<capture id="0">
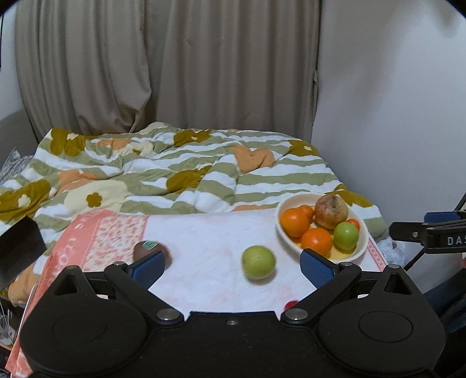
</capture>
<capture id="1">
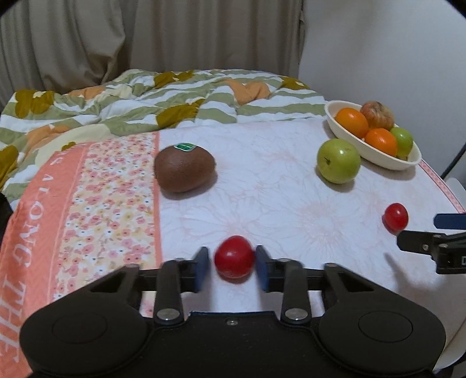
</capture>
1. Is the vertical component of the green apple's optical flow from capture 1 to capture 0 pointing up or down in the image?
down
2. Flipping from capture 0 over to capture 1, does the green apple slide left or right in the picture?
right
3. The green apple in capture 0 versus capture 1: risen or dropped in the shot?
dropped
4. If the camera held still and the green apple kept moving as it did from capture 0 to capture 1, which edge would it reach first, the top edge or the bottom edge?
the top edge
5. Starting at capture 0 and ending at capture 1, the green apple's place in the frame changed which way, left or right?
right
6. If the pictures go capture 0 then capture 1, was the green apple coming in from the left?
yes
